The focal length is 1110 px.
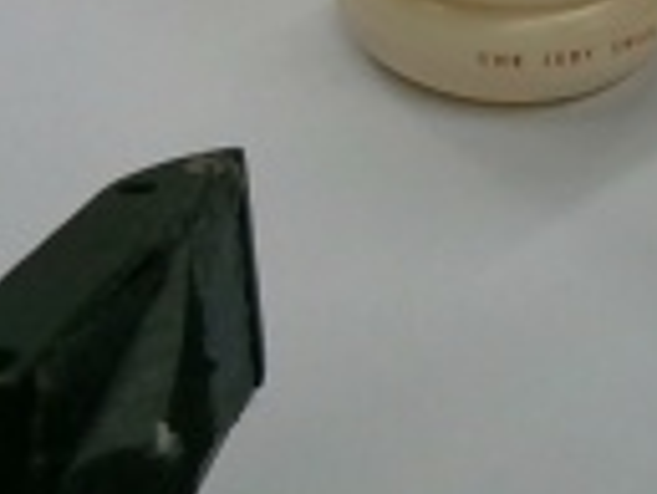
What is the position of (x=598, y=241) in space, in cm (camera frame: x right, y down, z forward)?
(6.7, -0.1, 26.9)

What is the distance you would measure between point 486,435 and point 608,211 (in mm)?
74

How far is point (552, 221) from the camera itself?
0.903 ft

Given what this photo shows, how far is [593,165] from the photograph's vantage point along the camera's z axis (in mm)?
288

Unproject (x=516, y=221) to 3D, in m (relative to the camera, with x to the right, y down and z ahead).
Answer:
(0.048, -0.006, 0.276)

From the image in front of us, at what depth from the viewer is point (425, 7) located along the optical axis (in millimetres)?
291

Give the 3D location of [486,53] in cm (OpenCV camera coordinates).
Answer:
(4.2, -5.1, 28.8)

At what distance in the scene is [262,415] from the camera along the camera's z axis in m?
0.242

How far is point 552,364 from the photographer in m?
0.244

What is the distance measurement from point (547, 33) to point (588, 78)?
0.020m

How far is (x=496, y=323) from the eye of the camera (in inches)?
9.99

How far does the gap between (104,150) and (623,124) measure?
138mm

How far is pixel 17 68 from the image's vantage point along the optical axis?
1.098 feet

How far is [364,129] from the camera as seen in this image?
305 mm

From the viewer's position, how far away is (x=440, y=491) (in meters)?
0.225
